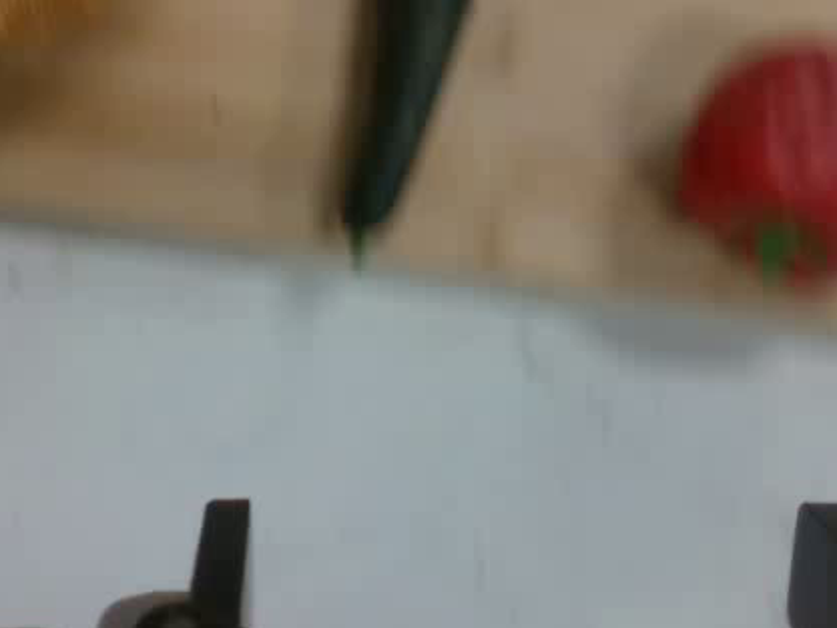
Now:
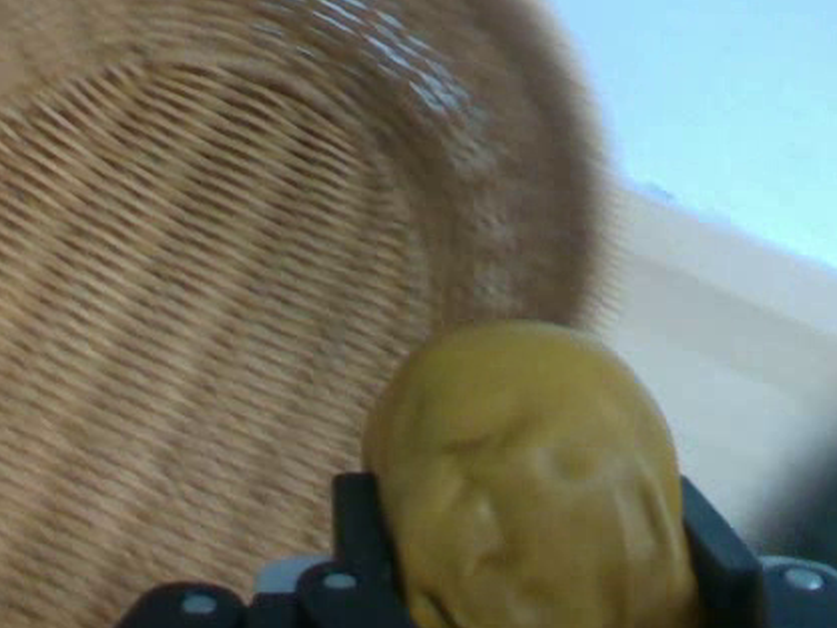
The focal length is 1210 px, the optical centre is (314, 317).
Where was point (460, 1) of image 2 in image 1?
out of view
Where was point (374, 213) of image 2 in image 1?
out of view
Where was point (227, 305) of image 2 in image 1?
out of view
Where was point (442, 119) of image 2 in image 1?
out of view
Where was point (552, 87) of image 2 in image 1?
out of view
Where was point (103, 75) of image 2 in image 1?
out of view
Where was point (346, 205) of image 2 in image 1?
out of view
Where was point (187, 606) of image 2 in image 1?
on the gripper
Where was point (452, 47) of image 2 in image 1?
out of view
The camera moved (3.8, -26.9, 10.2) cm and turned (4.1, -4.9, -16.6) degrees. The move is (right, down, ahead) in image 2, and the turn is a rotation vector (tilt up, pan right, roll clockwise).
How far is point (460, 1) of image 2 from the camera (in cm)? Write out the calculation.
Same point in image 1: out of view, so can't triangulate
Estimated depth ≈ 35.6 cm
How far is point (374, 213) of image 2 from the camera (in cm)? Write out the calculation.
Same point in image 1: out of view, so can't triangulate
Estimated depth ≈ 39.4 cm
